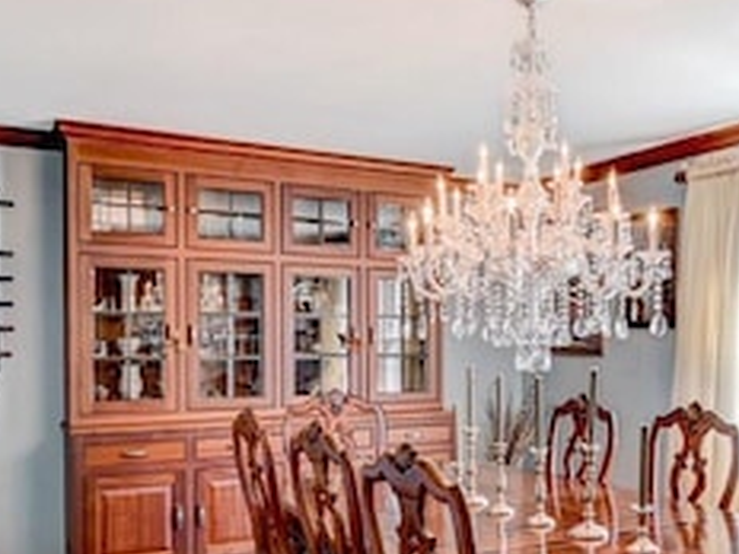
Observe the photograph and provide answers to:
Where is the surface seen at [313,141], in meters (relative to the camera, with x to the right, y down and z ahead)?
(-0.27, -0.76, 5.48)

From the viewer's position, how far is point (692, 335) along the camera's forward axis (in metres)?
4.79

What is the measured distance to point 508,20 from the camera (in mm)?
3276

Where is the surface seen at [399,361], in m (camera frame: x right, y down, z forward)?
(0.23, 0.55, 5.99)

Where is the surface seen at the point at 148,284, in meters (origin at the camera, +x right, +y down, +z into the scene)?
(-1.16, 0.06, 5.41)

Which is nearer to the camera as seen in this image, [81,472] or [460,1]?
[460,1]

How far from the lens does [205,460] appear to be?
5.33 metres

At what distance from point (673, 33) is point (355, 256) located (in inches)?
113

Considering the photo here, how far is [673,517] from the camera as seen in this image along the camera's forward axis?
9.71 feet

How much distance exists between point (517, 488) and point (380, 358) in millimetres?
2430

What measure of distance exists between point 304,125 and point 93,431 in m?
1.93

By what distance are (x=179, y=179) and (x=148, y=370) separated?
1068 mm

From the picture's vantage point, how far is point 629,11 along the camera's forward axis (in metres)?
3.13

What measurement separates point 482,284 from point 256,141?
2.35 meters

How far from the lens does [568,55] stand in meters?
3.66

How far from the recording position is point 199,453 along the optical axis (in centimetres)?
532

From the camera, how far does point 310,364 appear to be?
5.73 m

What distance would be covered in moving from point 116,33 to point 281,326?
2293mm

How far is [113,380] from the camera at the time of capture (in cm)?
533
